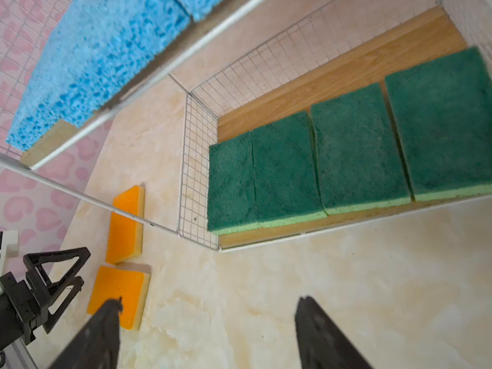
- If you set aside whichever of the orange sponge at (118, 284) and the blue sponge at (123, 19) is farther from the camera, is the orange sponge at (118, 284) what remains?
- no
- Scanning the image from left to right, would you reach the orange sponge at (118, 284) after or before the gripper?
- before
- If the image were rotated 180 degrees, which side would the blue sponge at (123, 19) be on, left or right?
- right
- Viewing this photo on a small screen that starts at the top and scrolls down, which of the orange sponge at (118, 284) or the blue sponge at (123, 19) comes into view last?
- the orange sponge
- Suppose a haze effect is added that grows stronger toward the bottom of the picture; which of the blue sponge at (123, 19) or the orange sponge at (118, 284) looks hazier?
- the orange sponge
